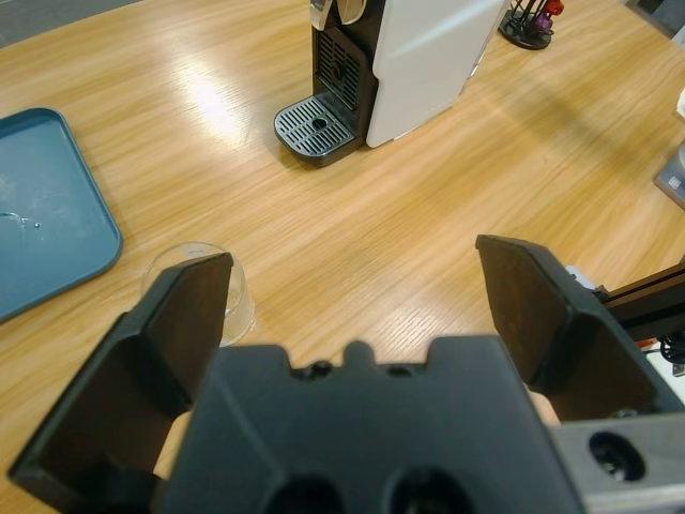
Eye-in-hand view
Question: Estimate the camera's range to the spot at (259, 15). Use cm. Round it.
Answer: It's about 48 cm away.

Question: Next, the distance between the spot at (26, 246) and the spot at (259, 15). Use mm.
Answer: roughly 448 mm

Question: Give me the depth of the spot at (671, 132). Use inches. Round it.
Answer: I'd say 21 in.

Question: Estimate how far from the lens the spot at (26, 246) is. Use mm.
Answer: About 303 mm from the camera.

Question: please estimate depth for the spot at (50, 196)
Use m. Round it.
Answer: Looks like 0.33 m.

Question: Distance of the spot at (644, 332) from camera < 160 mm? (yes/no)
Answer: no

